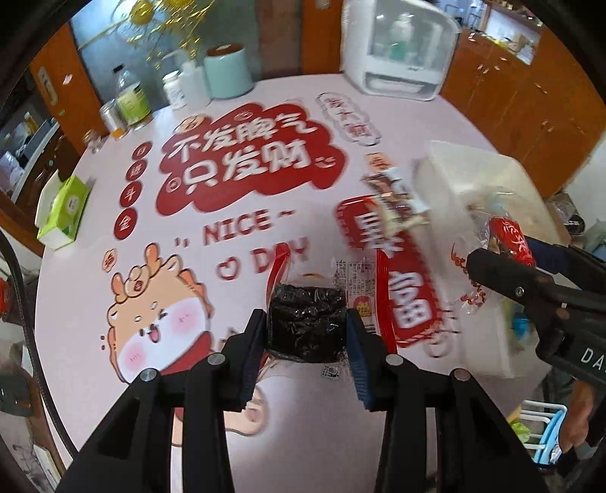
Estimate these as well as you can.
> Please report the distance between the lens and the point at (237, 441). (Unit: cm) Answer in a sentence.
In camera coordinates, the point at (237, 441) has a depth of 19.0 cm.
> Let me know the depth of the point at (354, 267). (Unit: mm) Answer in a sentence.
From the lens, the point at (354, 267) is about 137 mm away.
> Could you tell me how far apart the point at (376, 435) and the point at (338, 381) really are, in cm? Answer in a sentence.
A straight line from the point at (376, 435) to the point at (338, 381) would be 8.3 cm long.
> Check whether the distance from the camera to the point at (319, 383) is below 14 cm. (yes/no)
No
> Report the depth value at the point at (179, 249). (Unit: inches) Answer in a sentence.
The point at (179, 249) appears at a camera distance of 11.2 in.
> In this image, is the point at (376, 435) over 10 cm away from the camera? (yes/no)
Yes
